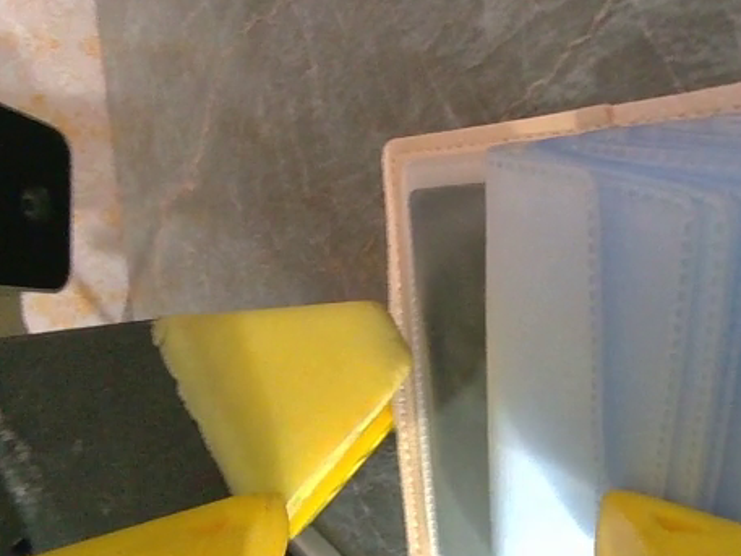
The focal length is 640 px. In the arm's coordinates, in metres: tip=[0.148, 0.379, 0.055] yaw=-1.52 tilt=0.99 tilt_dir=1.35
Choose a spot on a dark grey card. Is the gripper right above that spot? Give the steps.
Dark grey card: pixel (448, 354)
Spot straight below the gripper: (523, 488)
Offset right in the image ≈ -0.041 m
Offset up in the image ≈ 0.009 m
Image right, in the arm's axes = (cos(yaw), sin(yaw)) = (cos(-1.52), sin(-1.52)) = (0.051, -0.999)
Image up, in the arm's axes = (-sin(yaw), cos(yaw)) = (0.999, 0.051)
Move = offset right × image right + offset up × image up = -0.041 × (0.051, -0.999) + 0.009 × (0.999, 0.051) = (0.007, 0.041) m
Goal = tip + move = (0.148, 0.379) + (0.007, 0.041) = (0.155, 0.420) m
Distance to move = √(0.007² + 0.041²) = 0.042 m
Lined up (within 0.02 m)? 0.042 ≥ 0.02, so no
